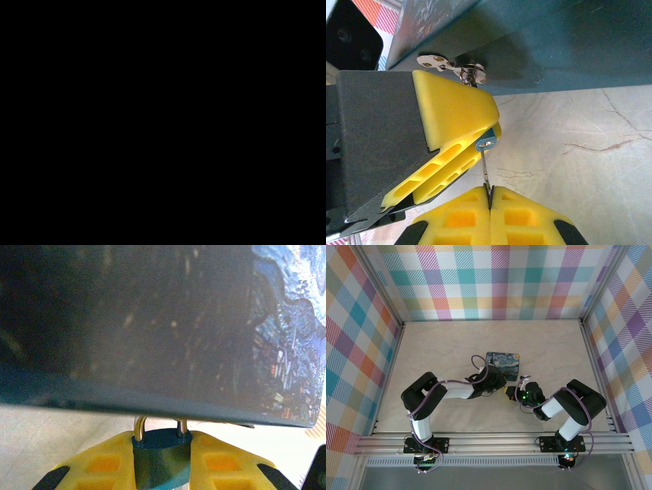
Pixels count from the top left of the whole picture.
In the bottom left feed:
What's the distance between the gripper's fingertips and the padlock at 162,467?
The padlock at 162,467 sits 14 millimetres from the gripper's fingertips.
